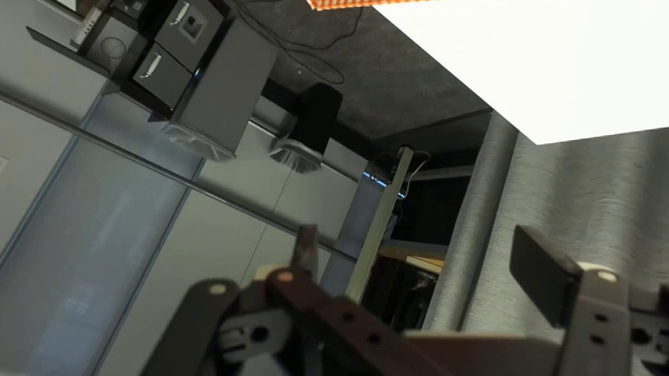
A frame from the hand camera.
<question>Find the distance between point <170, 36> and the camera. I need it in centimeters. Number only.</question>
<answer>215.6</answer>
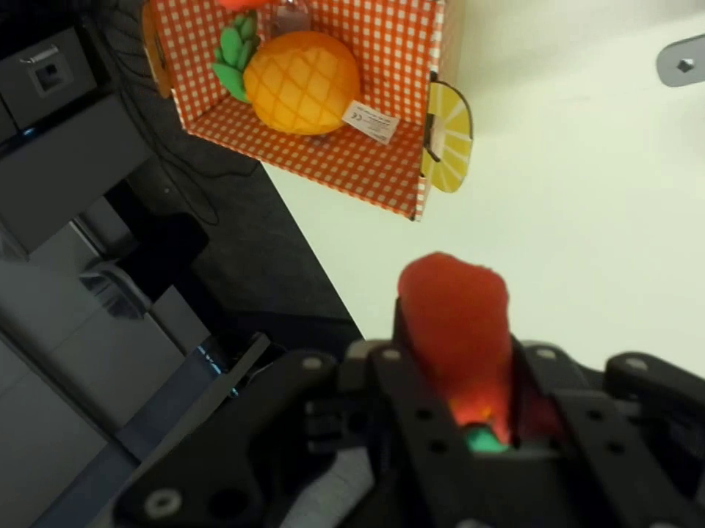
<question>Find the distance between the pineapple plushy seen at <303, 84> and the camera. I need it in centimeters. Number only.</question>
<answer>44.1</answer>
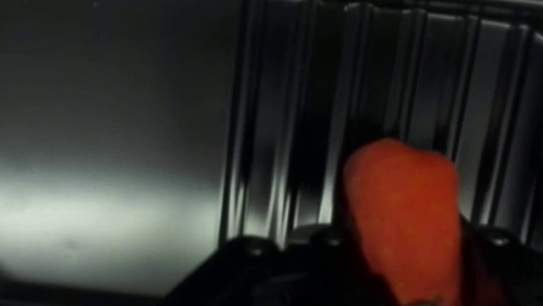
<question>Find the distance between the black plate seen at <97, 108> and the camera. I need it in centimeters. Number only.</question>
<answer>18.2</answer>
